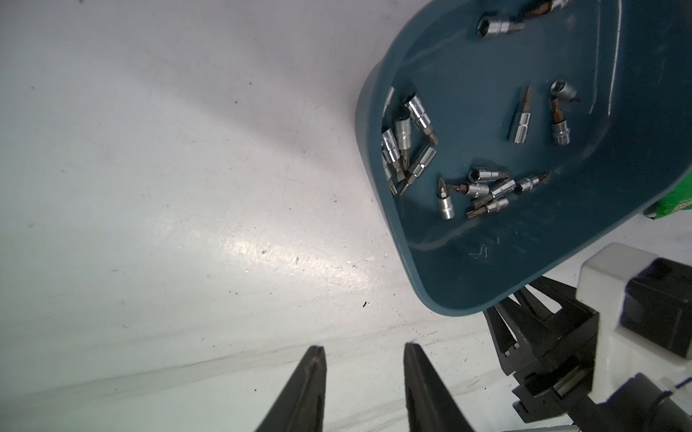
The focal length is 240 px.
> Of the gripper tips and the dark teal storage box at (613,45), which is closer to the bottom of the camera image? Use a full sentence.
The gripper tips are nearer the bottom of the camera image than the dark teal storage box at (613,45).
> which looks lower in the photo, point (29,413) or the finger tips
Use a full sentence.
Point (29,413) is lower in the photo.
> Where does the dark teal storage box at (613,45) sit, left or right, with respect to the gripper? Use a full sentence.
With respect to the fingers, the dark teal storage box at (613,45) is located on the right.
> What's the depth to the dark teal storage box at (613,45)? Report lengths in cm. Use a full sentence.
Measured from the camera, the dark teal storage box at (613,45) is 19.0 centimetres away.
